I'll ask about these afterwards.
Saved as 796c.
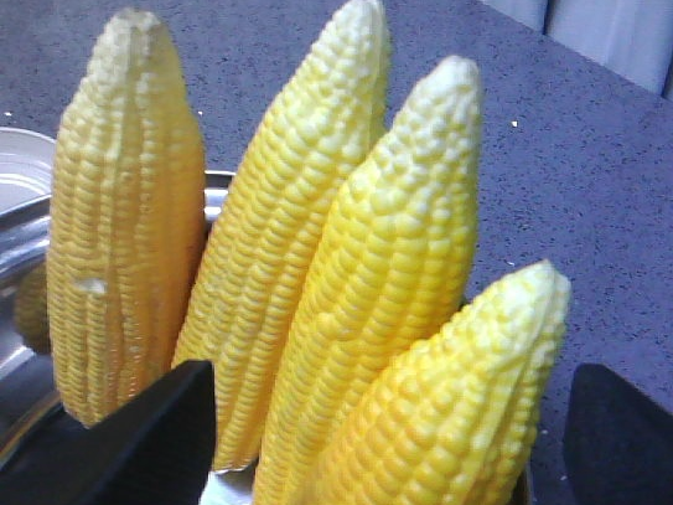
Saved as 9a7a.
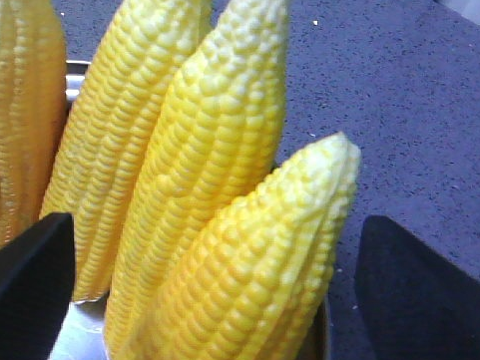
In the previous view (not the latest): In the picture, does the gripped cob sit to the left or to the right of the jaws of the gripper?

Left

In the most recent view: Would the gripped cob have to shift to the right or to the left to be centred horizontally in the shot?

Right

